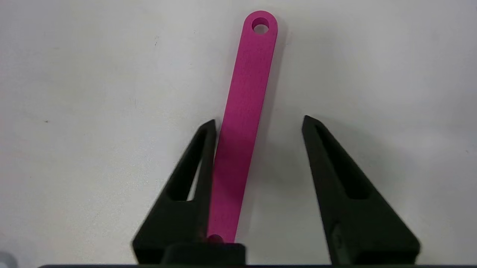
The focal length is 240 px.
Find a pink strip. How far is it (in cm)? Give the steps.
Location: (239, 128)
Edges: (223, 122), (257, 129)
Apparent size = sqrt((257 - 223)^2 + (129 - 122)^2) = 35 px
Physical size: about 1.8 cm
Depth = focal length * physical size / apparent size = 240 * 1.8 / 35 = 12.3 cm
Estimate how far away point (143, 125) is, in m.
0.132
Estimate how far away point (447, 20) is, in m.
0.128
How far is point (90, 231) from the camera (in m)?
0.129
